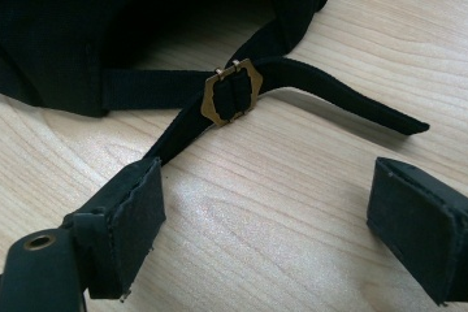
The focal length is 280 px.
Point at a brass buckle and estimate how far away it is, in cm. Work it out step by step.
Location: (209, 113)
Edge pixels: (201, 109), (259, 73)
Size in pixels = √((259 − 201)² + (109 − 73)²) = 68 px
Physical size ≈ 3.0 cm
Depth = focal length × physical size / size in pixels = 280 × 3.0 / 68 = 12.4 cm
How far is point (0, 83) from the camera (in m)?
0.13
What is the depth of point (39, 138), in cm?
12.3
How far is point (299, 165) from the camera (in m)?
0.11
